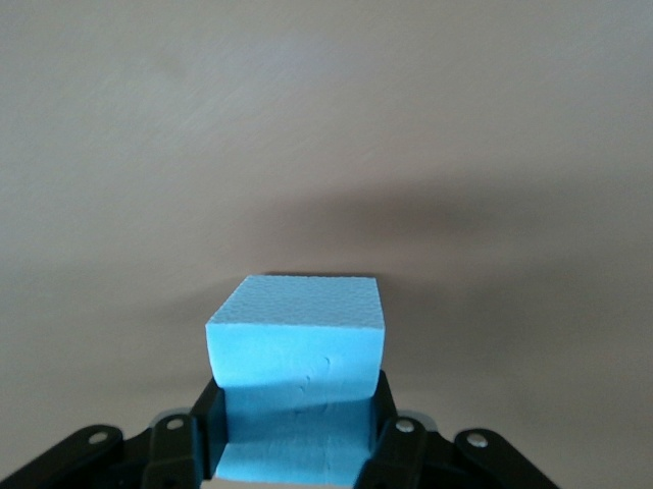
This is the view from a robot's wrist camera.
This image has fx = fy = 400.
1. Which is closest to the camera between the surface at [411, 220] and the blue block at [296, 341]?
blue block at [296, 341]
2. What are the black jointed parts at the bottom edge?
Gripper fingers
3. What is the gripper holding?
A light blue block
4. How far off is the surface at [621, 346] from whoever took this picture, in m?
0.204
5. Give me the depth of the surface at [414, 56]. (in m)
0.174
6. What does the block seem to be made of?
It seems to be made of foam.
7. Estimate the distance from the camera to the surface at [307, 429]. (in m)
0.142
